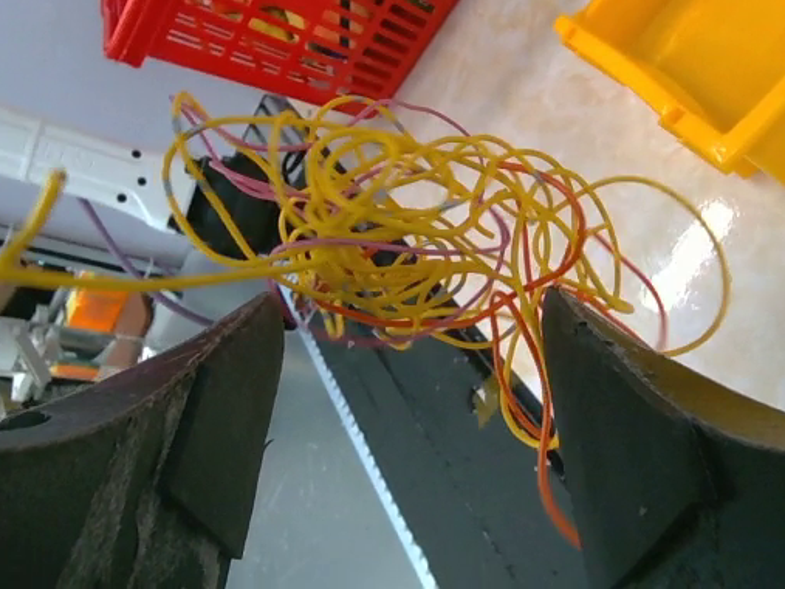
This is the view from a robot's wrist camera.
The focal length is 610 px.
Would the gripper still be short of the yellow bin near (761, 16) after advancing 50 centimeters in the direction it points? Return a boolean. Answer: False
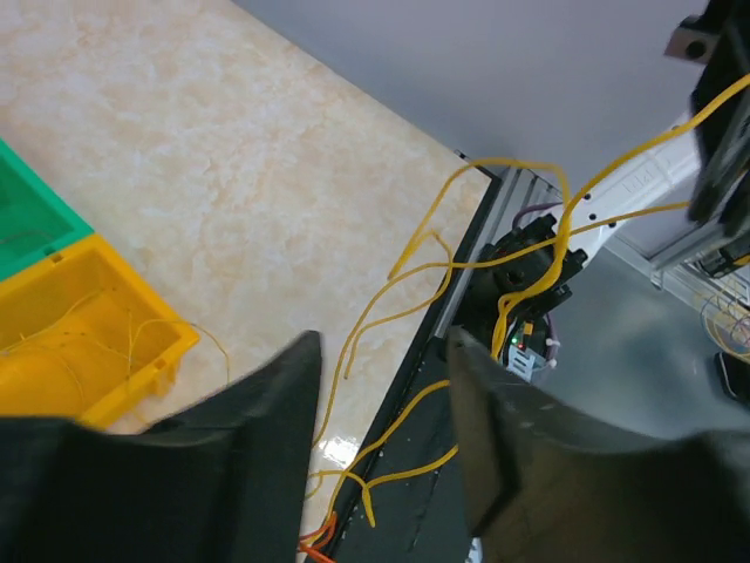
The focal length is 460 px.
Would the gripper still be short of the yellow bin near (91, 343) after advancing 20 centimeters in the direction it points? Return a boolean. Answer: False
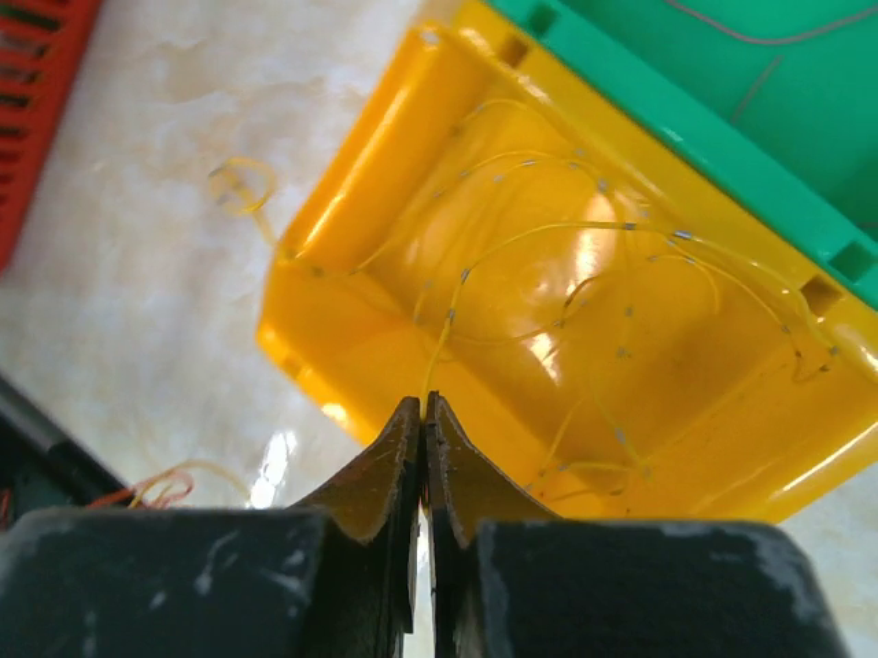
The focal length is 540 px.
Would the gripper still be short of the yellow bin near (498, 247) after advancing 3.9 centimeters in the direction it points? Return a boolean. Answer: True
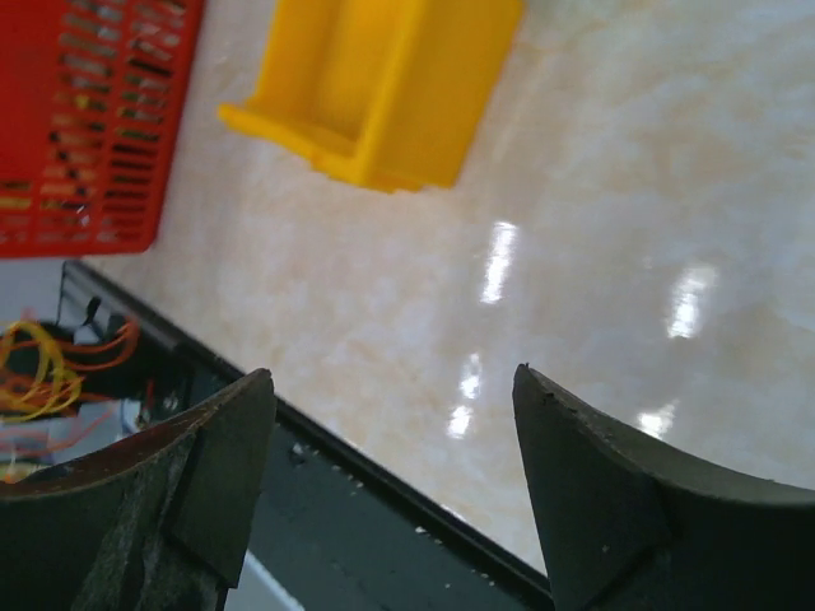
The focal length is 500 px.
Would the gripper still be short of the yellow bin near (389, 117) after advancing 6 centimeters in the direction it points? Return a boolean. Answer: True
